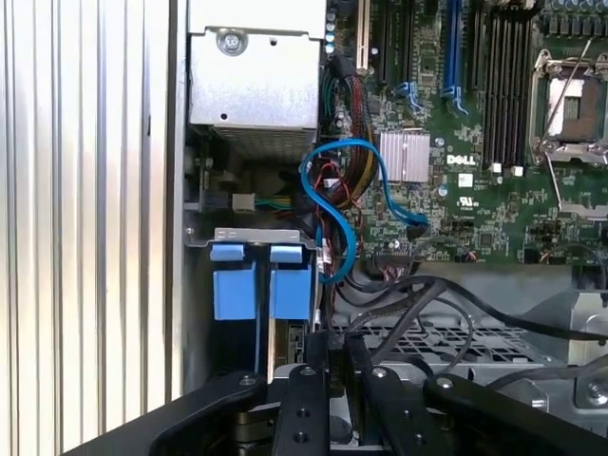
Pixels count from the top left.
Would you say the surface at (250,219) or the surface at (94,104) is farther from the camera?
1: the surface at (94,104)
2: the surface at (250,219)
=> 1
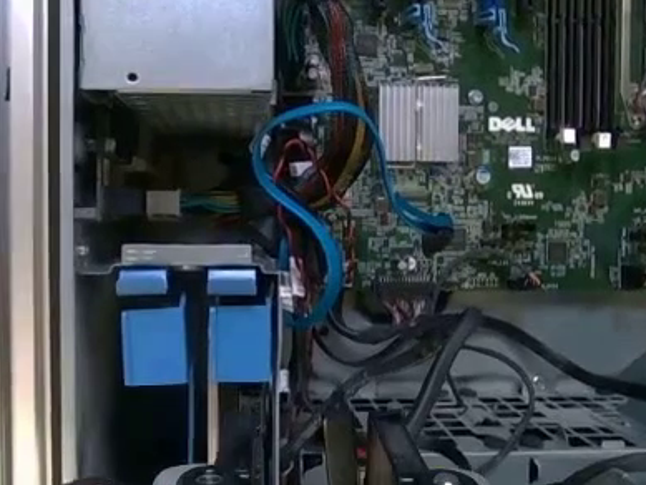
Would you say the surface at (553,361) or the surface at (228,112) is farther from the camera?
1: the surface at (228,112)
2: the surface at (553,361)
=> 2
